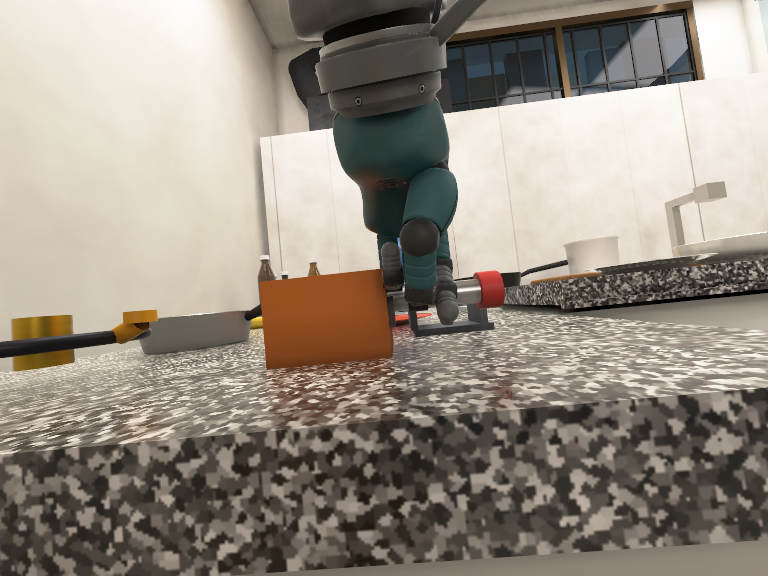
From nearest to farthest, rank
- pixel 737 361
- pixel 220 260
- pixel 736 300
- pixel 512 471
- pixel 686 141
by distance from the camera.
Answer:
pixel 512 471
pixel 737 361
pixel 736 300
pixel 220 260
pixel 686 141

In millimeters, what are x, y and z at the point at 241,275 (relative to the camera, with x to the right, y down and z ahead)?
(-635, -56, 1293)

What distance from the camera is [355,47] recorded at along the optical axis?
12.4cm

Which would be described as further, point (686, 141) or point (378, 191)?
point (686, 141)

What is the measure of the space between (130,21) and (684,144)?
7.571ft

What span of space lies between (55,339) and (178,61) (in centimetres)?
125.9

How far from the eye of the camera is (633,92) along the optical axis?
4.819 ft

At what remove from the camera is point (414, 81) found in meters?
0.132

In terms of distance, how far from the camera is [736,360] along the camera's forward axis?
0.132 m

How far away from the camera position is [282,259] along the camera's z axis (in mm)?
1513

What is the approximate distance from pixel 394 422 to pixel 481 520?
0.045 m

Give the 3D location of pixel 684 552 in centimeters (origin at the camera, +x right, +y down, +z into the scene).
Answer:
(12.1, 10.7, 11.7)

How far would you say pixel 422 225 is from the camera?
15.4cm

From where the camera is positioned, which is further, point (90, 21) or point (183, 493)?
point (90, 21)

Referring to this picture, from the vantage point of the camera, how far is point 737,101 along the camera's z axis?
1443mm

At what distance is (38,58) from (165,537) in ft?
3.195

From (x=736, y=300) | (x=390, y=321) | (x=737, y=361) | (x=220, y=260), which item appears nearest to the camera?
(x=737, y=361)

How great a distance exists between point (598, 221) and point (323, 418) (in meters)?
1.765

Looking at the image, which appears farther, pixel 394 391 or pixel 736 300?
pixel 736 300

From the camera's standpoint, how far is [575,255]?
1152mm

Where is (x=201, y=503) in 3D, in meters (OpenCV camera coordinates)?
(-0.067, 0.080, 0.107)

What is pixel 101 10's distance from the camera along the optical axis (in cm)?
74.8

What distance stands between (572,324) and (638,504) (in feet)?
0.771
